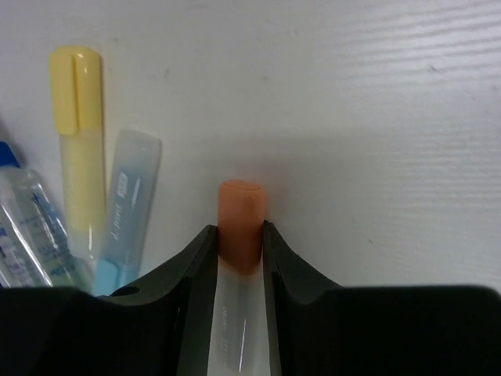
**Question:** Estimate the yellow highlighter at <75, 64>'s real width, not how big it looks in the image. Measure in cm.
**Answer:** 2.1

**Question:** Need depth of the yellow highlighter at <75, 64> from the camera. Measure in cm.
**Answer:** 15.3

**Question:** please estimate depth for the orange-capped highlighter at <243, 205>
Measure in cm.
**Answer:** 13.7

